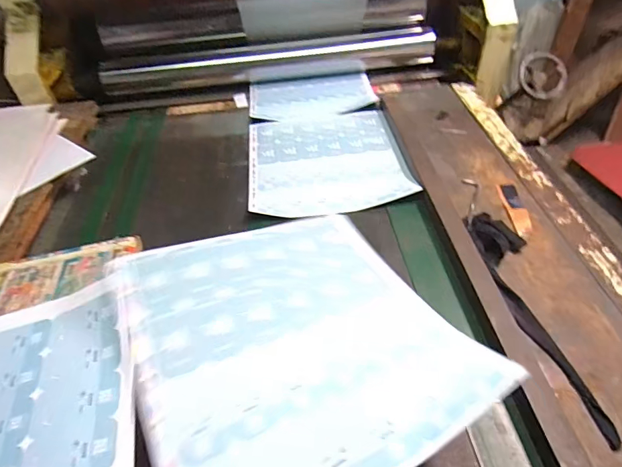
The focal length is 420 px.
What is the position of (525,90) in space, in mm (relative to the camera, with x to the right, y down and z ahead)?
(573, -383, 1124)

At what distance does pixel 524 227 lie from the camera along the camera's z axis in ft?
2.598

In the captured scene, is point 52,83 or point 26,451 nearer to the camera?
point 26,451

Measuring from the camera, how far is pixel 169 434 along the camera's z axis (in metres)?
0.426

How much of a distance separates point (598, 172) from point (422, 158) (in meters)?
1.902

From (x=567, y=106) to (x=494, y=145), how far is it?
166.0cm

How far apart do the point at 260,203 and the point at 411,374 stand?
52.5 centimetres

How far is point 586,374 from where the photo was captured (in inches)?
22.87

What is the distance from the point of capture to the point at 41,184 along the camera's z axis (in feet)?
2.814

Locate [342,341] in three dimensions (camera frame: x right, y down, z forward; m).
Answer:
(0.039, 0.134, 0.521)

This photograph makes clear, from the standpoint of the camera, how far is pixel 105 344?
0.509m

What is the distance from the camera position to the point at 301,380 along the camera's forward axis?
1.567 feet

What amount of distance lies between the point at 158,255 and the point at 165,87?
0.910 m

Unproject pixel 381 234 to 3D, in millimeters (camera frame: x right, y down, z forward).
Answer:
(136, 2, 816)

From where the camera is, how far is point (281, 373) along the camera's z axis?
1.589 feet

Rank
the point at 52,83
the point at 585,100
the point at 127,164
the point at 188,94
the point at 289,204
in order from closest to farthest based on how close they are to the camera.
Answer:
the point at 289,204, the point at 127,164, the point at 52,83, the point at 188,94, the point at 585,100

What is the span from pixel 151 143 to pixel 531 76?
3.390ft

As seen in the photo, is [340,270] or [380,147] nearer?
[340,270]

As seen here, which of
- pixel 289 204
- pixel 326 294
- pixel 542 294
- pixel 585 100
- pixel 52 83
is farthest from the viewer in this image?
pixel 585 100

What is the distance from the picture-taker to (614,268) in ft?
2.346

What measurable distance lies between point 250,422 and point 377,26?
1267 mm

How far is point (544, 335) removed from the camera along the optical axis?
627mm
